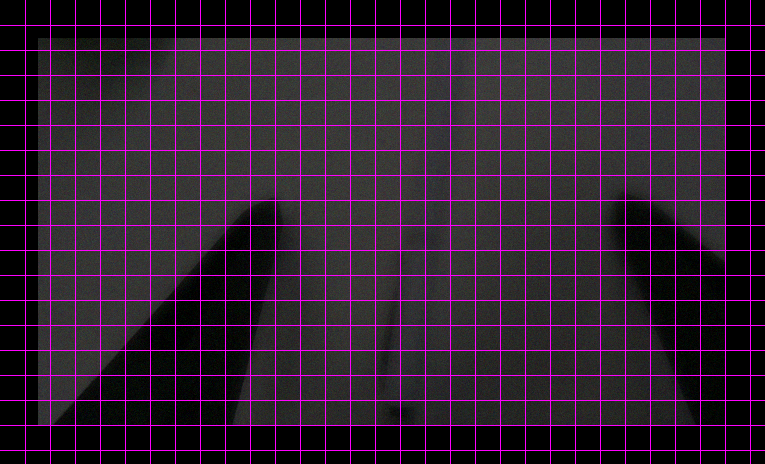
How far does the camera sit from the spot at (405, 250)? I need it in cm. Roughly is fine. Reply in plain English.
The range from the camera to the spot at (405, 250) is 13 cm.
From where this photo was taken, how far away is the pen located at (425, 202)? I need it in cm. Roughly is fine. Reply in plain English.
The pen located at (425, 202) sits 13 cm from the camera.
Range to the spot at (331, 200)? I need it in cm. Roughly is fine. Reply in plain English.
The estimated depth of the spot at (331, 200) from the camera is 14 cm.
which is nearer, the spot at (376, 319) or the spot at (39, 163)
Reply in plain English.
Measured from the camera, the closer of the spot at (376, 319) and the spot at (39, 163) is the spot at (376, 319).
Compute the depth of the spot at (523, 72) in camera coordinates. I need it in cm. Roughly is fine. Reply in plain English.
Relative to the camera, the spot at (523, 72) sits at a depth of 14 cm.
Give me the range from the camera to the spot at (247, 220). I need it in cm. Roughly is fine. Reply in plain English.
The estimated depth of the spot at (247, 220) from the camera is 11 cm.
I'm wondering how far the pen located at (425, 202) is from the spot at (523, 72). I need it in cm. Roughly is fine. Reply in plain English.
The spot at (523, 72) and the pen located at (425, 202) are 5 cm apart.
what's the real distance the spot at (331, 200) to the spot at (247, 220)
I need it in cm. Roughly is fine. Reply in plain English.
Straight-line distance, the spot at (331, 200) to the spot at (247, 220): 3 cm.
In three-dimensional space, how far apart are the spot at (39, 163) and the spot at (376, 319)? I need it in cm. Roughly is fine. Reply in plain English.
The vector from the spot at (39, 163) to the spot at (376, 319) has a length of 12 cm.
